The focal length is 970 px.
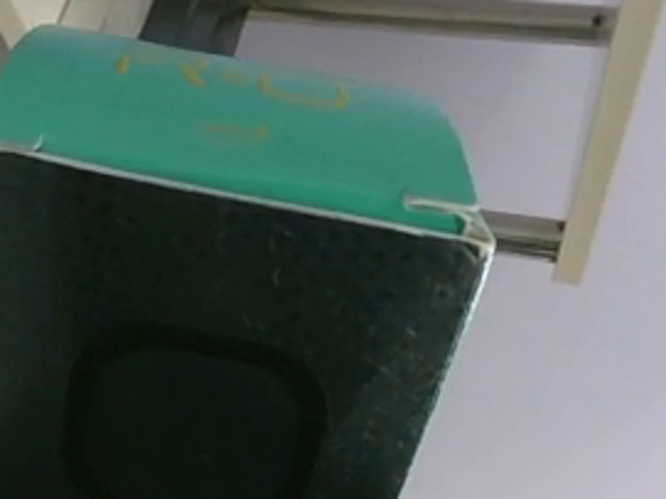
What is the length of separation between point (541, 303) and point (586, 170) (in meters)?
0.267

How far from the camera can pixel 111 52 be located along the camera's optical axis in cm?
10.7

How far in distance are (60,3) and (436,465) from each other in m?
0.440

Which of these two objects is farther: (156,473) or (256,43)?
(256,43)

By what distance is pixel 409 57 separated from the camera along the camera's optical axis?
0.750 metres

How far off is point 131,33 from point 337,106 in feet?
1.367

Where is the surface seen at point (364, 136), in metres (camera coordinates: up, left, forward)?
(0.011, -0.003, 0.102)

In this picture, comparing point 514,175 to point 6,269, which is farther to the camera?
point 514,175

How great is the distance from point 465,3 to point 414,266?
549 millimetres

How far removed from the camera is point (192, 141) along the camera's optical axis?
0.092m

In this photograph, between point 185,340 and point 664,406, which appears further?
point 664,406

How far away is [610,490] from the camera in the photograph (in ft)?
2.380

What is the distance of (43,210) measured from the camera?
86mm

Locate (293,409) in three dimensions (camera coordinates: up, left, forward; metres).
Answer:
(-0.016, 0.004, 0.096)

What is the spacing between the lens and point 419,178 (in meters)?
0.096

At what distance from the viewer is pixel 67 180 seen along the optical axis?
0.085 m

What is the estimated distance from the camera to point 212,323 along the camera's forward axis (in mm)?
91

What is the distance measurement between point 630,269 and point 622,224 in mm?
32

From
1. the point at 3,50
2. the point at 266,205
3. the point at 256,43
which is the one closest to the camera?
the point at 266,205

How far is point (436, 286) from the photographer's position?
0.299 ft

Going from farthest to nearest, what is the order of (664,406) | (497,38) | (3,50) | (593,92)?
(664,406), (497,38), (3,50), (593,92)

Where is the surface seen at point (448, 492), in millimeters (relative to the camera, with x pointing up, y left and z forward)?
(-187, -88, 746)

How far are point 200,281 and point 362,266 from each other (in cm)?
1.5
